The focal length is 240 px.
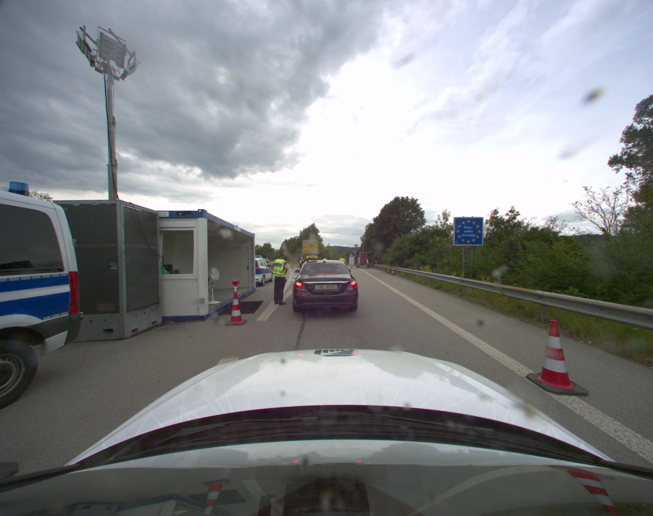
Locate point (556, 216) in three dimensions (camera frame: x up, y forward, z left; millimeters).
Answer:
(1977, 12272, -11298)

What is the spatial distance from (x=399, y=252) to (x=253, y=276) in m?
16.4

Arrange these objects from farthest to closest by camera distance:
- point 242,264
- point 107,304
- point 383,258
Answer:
point 383,258 → point 242,264 → point 107,304

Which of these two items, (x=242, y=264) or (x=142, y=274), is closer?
(x=142, y=274)

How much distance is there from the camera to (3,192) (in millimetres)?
2696

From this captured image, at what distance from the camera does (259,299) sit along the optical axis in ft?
30.1

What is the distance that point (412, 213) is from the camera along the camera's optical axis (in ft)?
138

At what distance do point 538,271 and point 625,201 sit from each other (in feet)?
11.7

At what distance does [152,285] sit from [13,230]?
3.17 m

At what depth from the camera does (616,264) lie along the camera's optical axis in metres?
6.30

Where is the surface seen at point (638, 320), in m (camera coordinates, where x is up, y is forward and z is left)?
(-0.97, 3.77, -4.74)

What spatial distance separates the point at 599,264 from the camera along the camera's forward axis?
6364 millimetres

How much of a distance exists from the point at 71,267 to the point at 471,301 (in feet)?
32.4

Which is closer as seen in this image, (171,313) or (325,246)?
(171,313)

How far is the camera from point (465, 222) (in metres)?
12.9

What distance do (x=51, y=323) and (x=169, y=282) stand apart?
3270mm

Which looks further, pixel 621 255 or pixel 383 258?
pixel 383 258

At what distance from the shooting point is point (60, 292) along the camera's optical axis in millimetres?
3122

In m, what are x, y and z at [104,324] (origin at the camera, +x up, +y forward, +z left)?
(-1.31, 4.74, 4.40)

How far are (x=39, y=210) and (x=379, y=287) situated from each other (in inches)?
455

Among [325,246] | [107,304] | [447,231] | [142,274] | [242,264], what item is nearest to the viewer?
[107,304]

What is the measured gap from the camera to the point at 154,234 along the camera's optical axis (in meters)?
5.73

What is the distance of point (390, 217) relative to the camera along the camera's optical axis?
4545 centimetres
